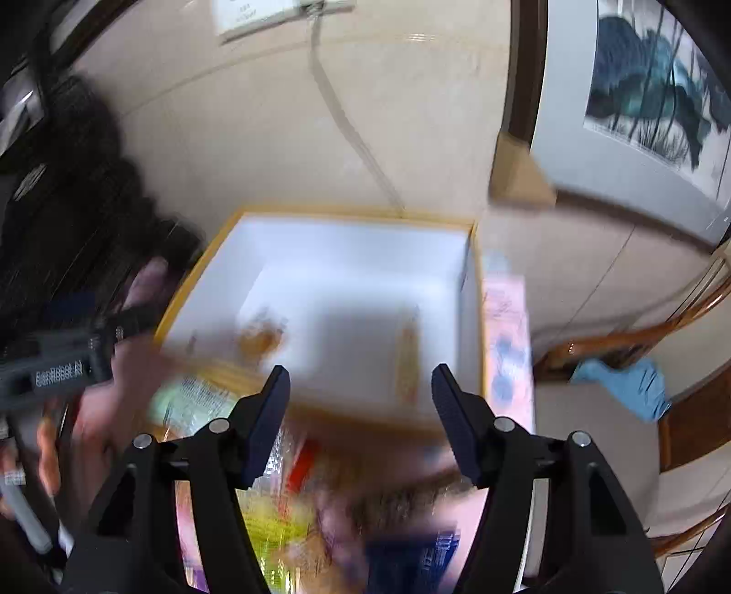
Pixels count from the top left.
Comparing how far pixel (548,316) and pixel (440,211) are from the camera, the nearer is pixel (440,211).
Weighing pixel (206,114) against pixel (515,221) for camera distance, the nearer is pixel (206,114).
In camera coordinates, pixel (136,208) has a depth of 0.343 m.
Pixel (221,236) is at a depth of 0.338 m.
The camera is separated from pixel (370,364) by 0.337 m.
